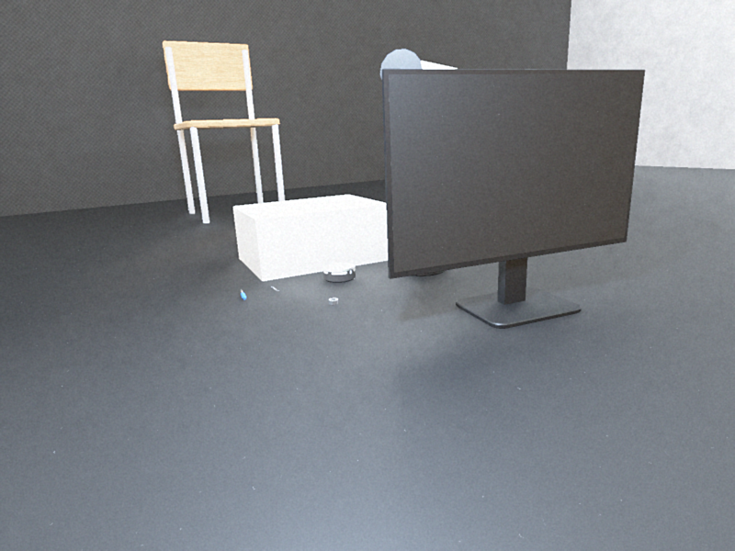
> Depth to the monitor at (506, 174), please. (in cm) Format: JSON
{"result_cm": 94.8}
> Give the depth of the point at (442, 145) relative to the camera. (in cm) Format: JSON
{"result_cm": 88.3}
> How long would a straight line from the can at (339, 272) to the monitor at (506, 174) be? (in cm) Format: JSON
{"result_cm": 50.7}
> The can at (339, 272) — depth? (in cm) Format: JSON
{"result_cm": 126.8}
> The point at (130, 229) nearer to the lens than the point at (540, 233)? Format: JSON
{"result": false}
